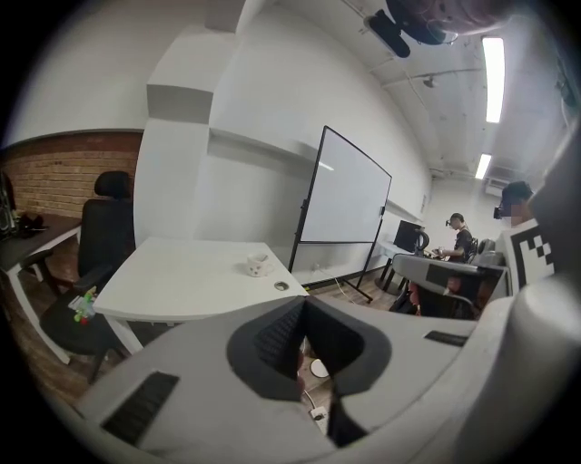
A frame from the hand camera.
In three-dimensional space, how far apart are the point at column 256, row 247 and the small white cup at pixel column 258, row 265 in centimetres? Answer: 35.0
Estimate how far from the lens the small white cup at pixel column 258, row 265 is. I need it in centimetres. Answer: 57.4
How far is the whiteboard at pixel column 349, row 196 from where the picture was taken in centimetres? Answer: 115.8
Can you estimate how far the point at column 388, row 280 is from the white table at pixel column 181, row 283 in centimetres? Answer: 254.2
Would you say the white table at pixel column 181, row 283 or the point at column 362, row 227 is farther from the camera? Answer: point at column 362, row 227
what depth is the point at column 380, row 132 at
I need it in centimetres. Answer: 143.4
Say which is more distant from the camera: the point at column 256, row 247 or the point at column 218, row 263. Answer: point at column 256, row 247
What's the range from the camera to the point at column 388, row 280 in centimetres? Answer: 190.9
